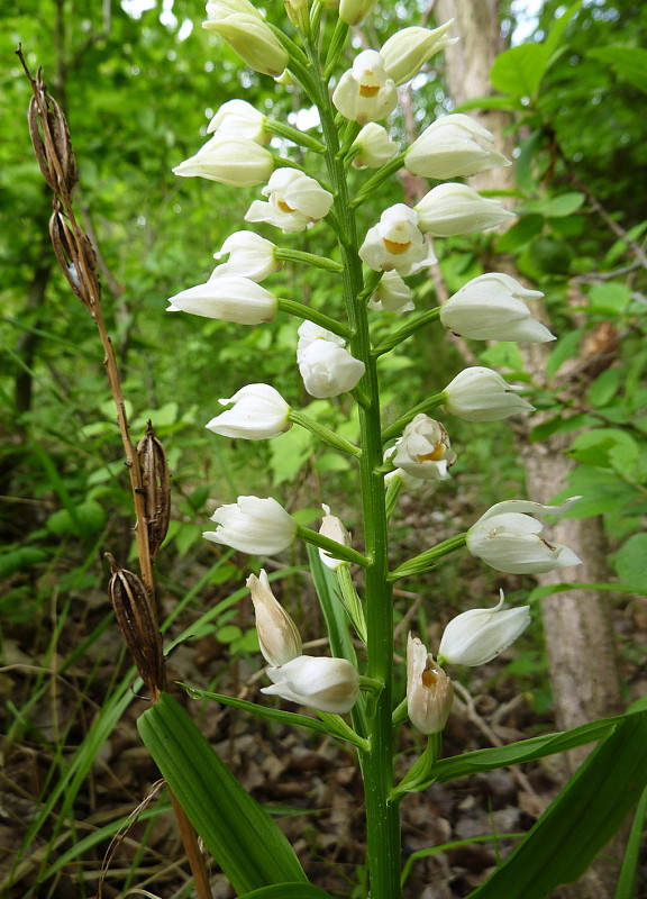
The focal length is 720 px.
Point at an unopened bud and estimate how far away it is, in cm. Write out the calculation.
Position in the image: (427, 689)
Edges: (416, 637), (435, 733)
Span in pixels = sqrt((435 - 416)^2 + (733 - 637)^2) = 98 px
Physical span ≈ 1.6 cm
Depth = focal length * physical span / span in pixels = 720 * 1.6 / 98 = 11.8 cm
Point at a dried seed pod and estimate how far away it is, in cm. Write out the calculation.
Position in the image: (137, 625)
Edges: (109, 553), (158, 692)
Span in pixels = sqrt((158 - 109)^2 + (692 - 553)^2) = 147 px
Physical span ≈ 2.4 cm
Depth = focal length * physical span / span in pixels = 720 * 2.4 / 147 = 11.8 cm
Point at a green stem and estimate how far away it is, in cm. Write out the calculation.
Position in the image: (428, 557)
Edges: (389, 579), (466, 536)
Span in pixels = sqrt((466 - 389)^2 + (579 - 536)^2) = 88 px
Physical span ≈ 1.6 cm
Depth = focal length * physical span / span in pixels = 720 * 1.6 / 88 = 13.1 cm
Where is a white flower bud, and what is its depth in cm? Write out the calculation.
Position in the image: (519, 538)
Edges: (467, 533), (572, 550)
Span in pixels = sqrt((572 - 467)^2 + (550 - 533)^2) = 106 px
Physical span ≈ 1.8 cm
Depth = focal length * physical span / span in pixels = 720 * 1.8 / 106 = 12.2 cm
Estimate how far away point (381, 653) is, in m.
0.127
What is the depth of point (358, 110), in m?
0.125
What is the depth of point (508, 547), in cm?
12.1
